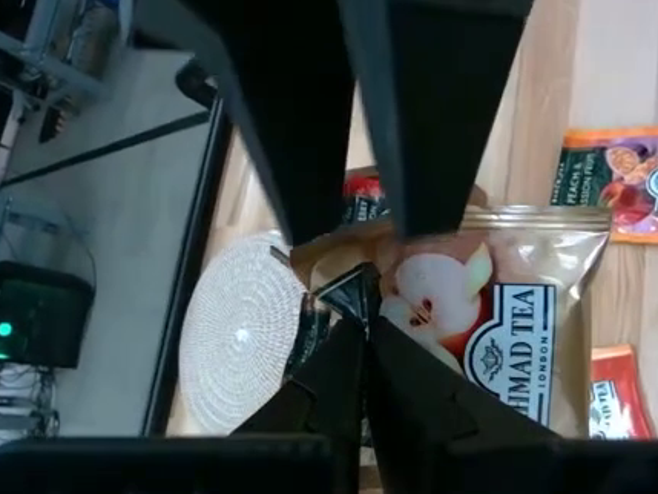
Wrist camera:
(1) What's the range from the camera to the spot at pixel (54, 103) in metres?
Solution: 3.273
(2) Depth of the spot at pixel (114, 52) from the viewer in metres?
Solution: 3.221
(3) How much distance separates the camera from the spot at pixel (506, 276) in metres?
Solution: 0.103
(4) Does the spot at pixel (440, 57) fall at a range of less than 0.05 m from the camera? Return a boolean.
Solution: false
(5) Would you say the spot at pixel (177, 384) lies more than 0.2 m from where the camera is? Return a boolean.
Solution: true
